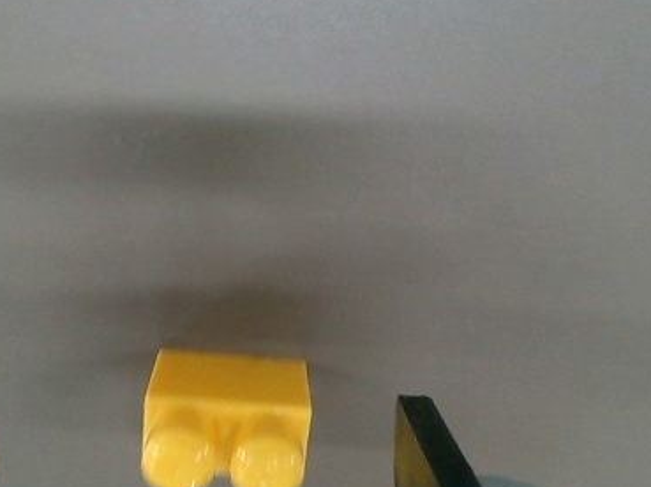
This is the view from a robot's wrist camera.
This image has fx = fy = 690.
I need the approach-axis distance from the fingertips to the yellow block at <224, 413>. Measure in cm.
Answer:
~8.3 centimetres
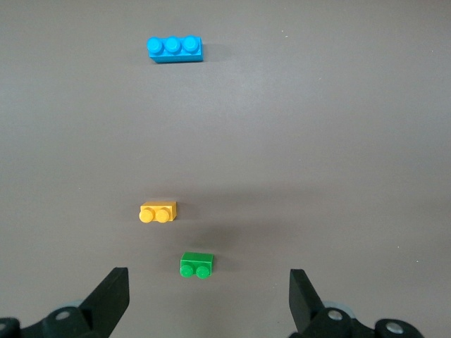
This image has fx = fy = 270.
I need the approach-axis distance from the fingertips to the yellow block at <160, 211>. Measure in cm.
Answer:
~35.1 centimetres
